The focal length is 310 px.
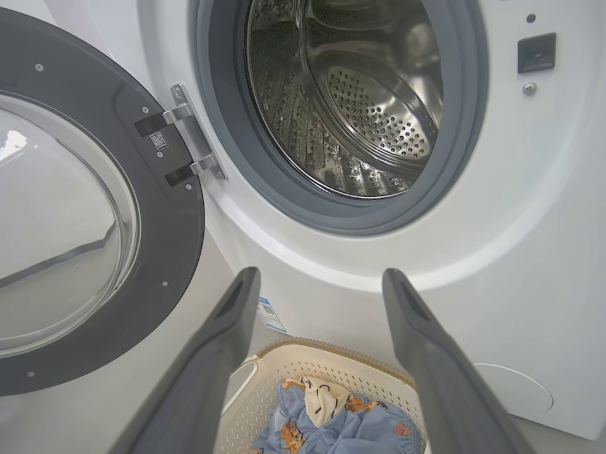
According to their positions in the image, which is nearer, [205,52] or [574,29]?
[574,29]

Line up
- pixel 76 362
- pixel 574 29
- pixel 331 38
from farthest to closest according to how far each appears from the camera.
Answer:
pixel 331 38 > pixel 76 362 > pixel 574 29

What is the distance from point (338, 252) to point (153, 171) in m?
0.28

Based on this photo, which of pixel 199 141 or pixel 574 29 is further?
pixel 199 141

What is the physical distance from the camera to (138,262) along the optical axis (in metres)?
0.44

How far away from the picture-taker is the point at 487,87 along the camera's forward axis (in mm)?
236

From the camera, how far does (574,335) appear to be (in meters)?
0.28

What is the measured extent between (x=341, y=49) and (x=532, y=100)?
0.51 meters

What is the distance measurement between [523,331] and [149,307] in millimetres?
488

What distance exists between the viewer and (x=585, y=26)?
181 mm

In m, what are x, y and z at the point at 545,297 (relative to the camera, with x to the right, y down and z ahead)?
(0.225, 0.066, 0.276)

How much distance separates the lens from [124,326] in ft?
1.47

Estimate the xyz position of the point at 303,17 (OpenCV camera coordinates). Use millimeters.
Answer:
(0, -418, 649)

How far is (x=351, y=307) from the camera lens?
1.514 ft

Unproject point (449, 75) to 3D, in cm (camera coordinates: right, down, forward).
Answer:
(11.2, -11.7, 24.4)

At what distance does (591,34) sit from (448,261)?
218 mm

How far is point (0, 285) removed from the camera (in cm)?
37.6

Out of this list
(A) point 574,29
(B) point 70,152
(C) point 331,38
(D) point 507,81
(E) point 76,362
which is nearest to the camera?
(A) point 574,29

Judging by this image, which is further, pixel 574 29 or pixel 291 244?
pixel 291 244

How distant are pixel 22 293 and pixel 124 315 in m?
0.12

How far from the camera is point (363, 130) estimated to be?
0.70 metres

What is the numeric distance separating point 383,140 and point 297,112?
19.5 centimetres

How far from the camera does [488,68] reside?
230mm
